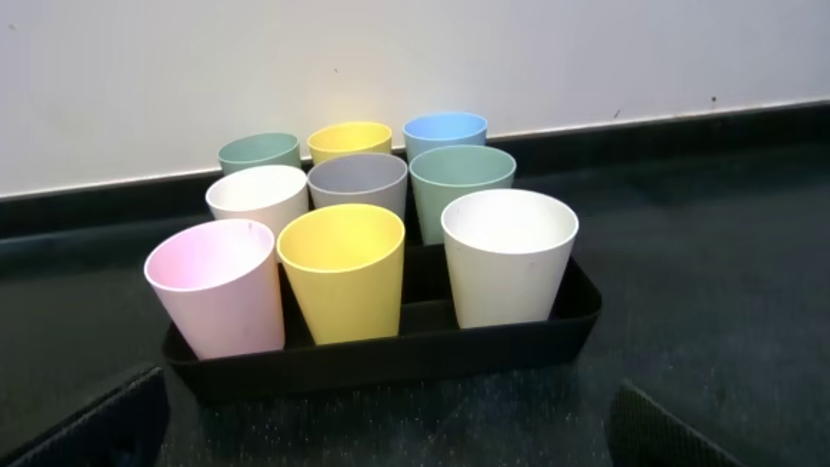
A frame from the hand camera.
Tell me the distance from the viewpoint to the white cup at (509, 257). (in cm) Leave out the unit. 24.2
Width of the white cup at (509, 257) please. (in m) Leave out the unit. 0.068
